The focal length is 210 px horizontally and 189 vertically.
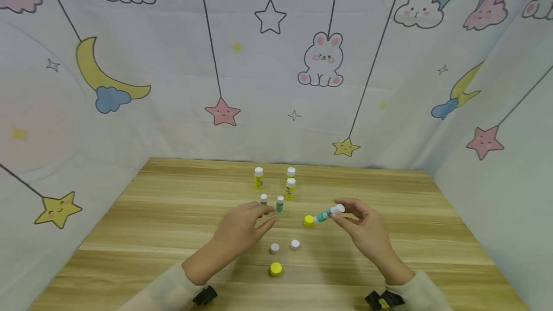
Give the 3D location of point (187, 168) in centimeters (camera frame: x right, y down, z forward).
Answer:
(-30.6, 5.0, 69.7)

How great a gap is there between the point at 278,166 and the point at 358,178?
0.913ft

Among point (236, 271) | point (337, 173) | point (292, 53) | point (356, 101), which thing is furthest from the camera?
point (337, 173)

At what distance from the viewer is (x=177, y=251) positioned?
47.9cm

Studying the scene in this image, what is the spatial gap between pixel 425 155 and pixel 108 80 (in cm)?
97.7

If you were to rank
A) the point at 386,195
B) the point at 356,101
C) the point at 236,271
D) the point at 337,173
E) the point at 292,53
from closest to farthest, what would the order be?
the point at 236,271 → the point at 292,53 → the point at 356,101 → the point at 386,195 → the point at 337,173

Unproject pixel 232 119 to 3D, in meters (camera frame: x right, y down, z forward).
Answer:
(-0.149, -0.123, 0.659)

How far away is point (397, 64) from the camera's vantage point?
1.698 ft

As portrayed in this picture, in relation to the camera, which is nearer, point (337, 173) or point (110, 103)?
point (110, 103)

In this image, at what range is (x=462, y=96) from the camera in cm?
61.2

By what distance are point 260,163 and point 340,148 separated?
287 millimetres

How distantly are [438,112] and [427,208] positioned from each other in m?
0.315

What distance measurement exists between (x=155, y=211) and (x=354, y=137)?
62.0 cm

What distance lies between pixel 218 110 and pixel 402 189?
645mm

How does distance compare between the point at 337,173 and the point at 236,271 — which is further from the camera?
the point at 337,173

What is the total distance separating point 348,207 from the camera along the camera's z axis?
17.69 inches

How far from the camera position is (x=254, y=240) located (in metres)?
0.392

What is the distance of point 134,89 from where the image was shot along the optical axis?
0.579 m

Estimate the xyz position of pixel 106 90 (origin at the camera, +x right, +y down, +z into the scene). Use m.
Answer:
(-0.452, -0.187, 0.550)

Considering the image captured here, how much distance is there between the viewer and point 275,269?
461mm

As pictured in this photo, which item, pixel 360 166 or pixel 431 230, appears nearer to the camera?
pixel 431 230

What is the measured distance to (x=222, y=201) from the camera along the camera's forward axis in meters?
0.603

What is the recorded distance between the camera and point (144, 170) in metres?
0.689
